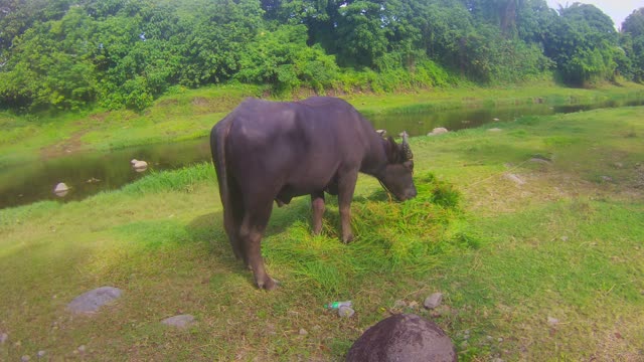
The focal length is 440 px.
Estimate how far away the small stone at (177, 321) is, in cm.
387.4
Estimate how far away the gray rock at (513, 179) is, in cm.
727.1
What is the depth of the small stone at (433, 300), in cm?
393.2
